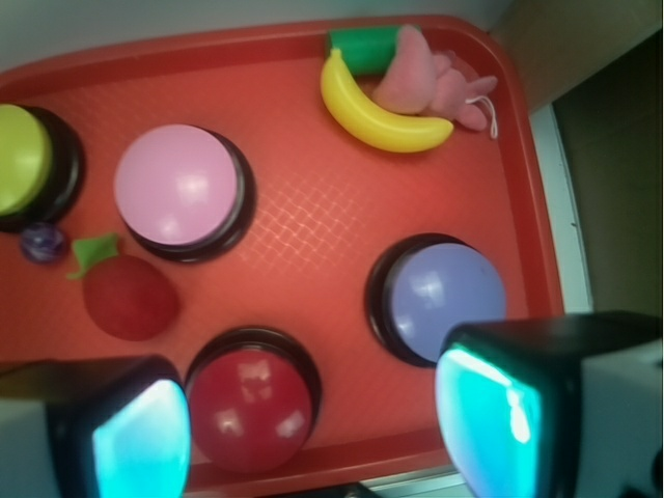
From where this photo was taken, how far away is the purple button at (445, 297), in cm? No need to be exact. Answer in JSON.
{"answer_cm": 20}
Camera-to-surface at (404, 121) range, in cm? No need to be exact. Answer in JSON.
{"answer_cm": 22}
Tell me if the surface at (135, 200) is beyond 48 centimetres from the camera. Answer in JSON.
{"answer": false}
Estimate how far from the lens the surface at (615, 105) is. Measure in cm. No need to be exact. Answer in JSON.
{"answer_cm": 21}
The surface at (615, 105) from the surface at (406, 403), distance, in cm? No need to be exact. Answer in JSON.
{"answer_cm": 25}
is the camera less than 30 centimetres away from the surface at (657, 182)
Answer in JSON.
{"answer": true}
